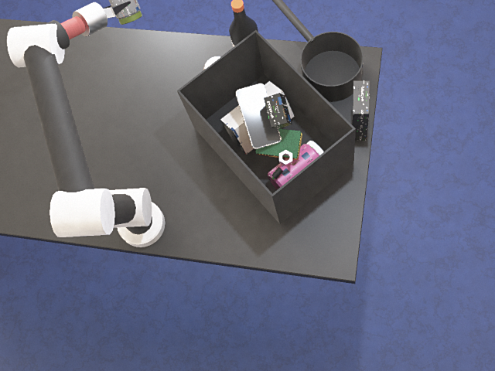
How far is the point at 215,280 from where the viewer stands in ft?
8.920

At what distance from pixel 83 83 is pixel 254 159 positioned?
0.581 meters

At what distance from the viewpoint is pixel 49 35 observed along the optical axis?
1.586 meters

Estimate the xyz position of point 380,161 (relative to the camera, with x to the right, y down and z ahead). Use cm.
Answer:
(54.8, -10.1, 280.7)

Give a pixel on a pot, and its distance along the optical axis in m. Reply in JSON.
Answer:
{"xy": [328, 59], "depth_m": 1.942}

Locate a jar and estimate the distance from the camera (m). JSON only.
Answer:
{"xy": [128, 11], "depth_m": 1.762}

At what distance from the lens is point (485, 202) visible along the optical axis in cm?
269.1

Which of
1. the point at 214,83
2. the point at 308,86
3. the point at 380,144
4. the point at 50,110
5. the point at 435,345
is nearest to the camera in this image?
the point at 50,110

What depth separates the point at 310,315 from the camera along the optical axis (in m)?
2.623

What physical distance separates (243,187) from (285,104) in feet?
0.893

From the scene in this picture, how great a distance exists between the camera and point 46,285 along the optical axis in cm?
280.3

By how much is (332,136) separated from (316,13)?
1444 millimetres

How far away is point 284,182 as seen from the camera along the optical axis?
174.3cm

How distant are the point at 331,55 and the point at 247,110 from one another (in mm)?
369

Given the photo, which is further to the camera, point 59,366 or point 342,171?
point 59,366

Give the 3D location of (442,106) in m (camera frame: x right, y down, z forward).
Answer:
(0.821, -0.333, 2.856)

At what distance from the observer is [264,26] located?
310.3 centimetres

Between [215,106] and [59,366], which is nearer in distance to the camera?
[215,106]

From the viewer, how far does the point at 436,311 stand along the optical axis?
2568 millimetres
